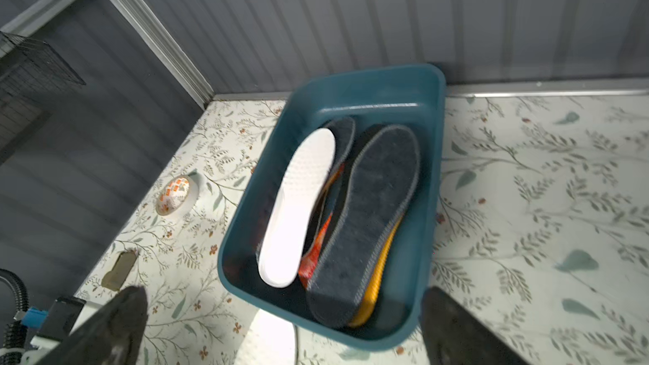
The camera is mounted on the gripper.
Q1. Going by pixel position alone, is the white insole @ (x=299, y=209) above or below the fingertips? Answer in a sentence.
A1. In the camera image, the white insole @ (x=299, y=209) is above the fingertips.

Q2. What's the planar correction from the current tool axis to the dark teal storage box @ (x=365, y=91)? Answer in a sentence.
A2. It's 13.1 cm to the right and 5.2 cm down in the gripper's frame.

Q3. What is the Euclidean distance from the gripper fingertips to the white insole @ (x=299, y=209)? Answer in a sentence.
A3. The gap between the jaw tips and the white insole @ (x=299, y=209) is about 28.4 cm.

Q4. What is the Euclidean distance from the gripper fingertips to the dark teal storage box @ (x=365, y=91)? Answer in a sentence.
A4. The gap between the jaw tips and the dark teal storage box @ (x=365, y=91) is about 42.3 cm.

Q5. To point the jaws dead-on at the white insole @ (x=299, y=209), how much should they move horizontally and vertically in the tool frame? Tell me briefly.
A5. Go 1.6 cm to the right and 15.5 cm down.

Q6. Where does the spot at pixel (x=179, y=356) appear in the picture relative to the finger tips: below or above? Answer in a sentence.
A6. The spot at pixel (x=179, y=356) appears below the finger tips in the picture.

